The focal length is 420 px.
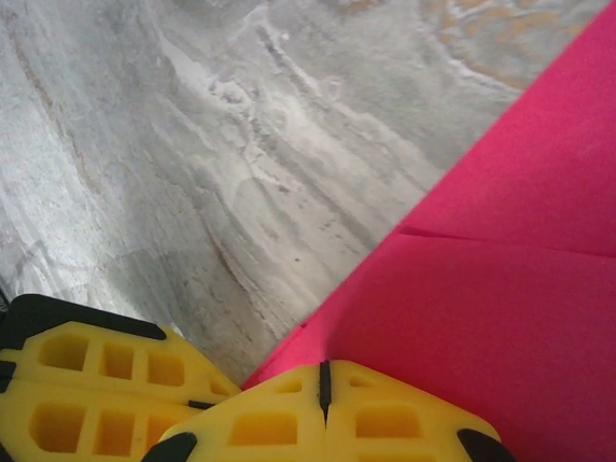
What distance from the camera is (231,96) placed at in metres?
0.103

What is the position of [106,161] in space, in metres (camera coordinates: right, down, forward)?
(-0.077, -0.027, 0.162)

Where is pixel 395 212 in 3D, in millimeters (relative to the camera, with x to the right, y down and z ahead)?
(16, -3, 77)

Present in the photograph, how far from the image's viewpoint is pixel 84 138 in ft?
0.566

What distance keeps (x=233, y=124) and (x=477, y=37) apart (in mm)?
62

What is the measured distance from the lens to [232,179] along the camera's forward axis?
10.9 cm

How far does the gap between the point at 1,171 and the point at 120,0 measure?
0.697ft

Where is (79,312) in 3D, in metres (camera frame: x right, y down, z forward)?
(-0.061, 0.022, 0.114)

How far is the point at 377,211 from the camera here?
3.15 inches

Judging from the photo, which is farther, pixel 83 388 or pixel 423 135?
pixel 83 388

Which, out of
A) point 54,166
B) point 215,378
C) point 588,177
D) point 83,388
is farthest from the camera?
point 54,166

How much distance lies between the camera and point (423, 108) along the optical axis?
69mm

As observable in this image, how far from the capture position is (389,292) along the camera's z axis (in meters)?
0.080

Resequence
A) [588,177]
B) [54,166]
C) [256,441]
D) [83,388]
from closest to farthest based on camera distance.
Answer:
[588,177] < [256,441] < [83,388] < [54,166]

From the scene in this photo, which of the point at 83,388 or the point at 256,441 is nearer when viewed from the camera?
the point at 256,441

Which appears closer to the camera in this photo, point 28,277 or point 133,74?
point 133,74

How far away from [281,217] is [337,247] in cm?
1.7

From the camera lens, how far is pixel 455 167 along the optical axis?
0.220 ft

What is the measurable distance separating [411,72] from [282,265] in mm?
53

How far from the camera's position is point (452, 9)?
0.063 metres

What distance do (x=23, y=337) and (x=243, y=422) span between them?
6.3 cm

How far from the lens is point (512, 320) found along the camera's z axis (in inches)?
2.54
